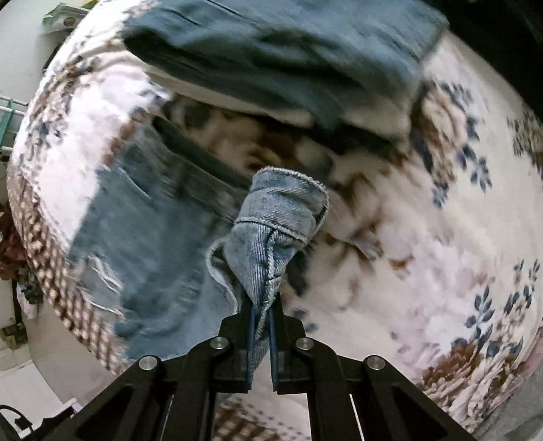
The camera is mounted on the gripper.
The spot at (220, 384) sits 2.4 in from the camera.
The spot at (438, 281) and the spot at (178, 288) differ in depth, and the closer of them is the spot at (438, 281).
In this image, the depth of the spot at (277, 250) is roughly 3.9 in.
